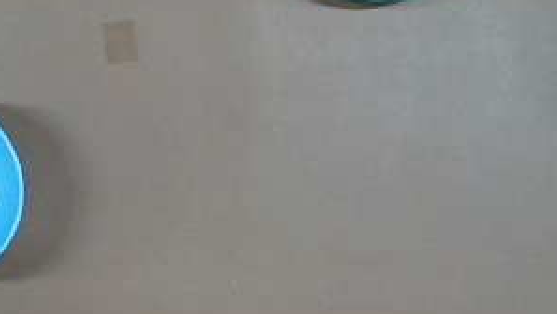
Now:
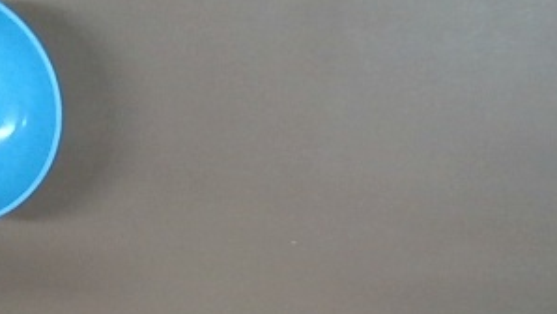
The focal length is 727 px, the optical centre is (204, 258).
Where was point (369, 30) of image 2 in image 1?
[274, 100]
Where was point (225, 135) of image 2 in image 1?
[165, 195]
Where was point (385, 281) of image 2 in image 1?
[318, 309]
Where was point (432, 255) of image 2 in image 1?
[356, 283]
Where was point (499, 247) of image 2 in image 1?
[414, 272]
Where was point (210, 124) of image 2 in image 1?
[152, 187]
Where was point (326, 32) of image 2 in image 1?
[239, 105]
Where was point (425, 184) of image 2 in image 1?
[340, 222]
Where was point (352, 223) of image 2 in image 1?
[282, 261]
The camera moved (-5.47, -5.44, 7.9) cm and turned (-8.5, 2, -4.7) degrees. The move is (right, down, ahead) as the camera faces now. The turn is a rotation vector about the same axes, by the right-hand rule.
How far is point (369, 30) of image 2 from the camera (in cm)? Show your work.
Match in image 1: (274, 100)
Lens distortion: small
Corrected for the turn = (274, 100) rotated by (8.5, -2, 4.7) degrees = (269, -11)
Shift in x = 269 - 369 = -100 px
Pixels from centre = 269 - 204 = 65 px
Depth = (focal length * move right - pixels from centre * move ahead) / shift = (727 * (-5.47) - 65 * 7.9) / (-100) = (-3976.69 - 513.5) / (-100) = -4490.19 / (-100) = 44.9 cm
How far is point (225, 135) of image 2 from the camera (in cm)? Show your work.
Match in image 1: (165, 195)
Lens distortion: small
Corrected for the turn = (165, 195) rotated by (8.5, -2, 4.7) degrees = (148, 80)
Shift in x = 148 - 225 = -77 px
Pixels from centre = 148 - 204 = -56 px
Depth = (focal length * move right - pixels from centre * move ahead) / shift = (727 * (-5.47) - (-56) * 7.9) / (-77) = (-3976.69 - (-442.4)) / (-77) = -3534.29 / (-77) = 45.9 cm
